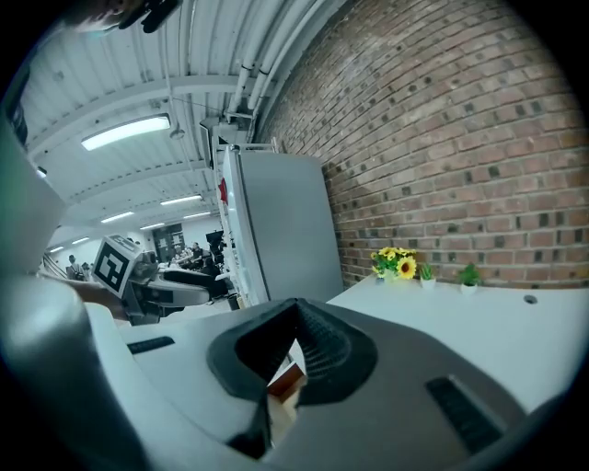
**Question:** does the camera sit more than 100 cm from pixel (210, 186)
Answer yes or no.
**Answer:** yes

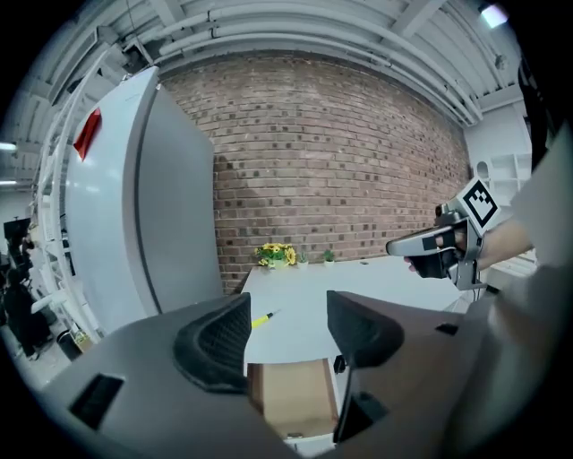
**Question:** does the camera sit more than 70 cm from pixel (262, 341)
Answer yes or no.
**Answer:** no

